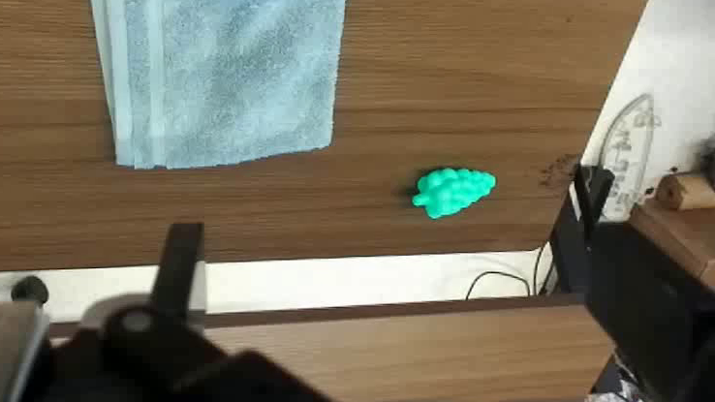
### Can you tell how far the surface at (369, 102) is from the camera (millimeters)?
587

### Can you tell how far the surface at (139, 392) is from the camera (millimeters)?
102

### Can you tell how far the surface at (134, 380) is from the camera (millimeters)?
104

